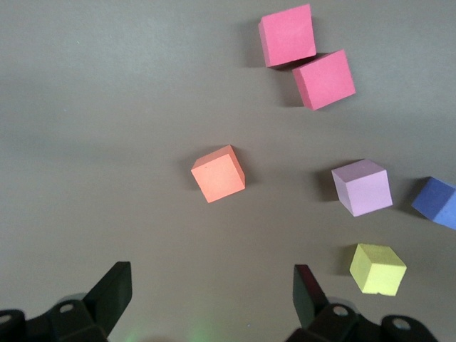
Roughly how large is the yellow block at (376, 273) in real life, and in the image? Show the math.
Physical size ≈ 8.2 cm
Edges: (375, 292), (380, 246)
Apparent size = sqrt((380 - 375)^2 + (292 - 246)^2) = 46 px
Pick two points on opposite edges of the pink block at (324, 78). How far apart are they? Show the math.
Physical size ≈ 5.9 cm
Edges: (317, 59), (332, 101)
Apparent size = sqrt((332 - 317)^2 + (101 - 59)^2) = 45 px
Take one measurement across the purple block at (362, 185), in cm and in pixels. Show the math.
Physical size ≈ 8.2 cm
Edges: (355, 162), (370, 211)
Apparent size = sqrt((370 - 355)^2 + (211 - 162)^2) = 51 px
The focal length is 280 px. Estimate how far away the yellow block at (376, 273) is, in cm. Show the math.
Distance from the camera = focal length * physical size / apparent size = 280 * 8.2 / 46 = 49.9 cm
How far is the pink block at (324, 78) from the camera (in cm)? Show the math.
Distance from the camera = focal length * physical size / apparent size = 280 * 5.9 / 45 = 36.7 cm
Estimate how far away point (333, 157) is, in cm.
45.9
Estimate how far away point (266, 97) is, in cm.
43.0
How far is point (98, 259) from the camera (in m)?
0.538
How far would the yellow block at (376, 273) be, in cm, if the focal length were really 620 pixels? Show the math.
Distance from the camera = focal length * physical size / apparent size = 620 * 8.2 / 46 = 110.5 cm
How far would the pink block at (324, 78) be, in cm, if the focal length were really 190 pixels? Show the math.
Distance from the camera = focal length * physical size / apparent size = 190 * 5.9 / 45 = 24.9 cm
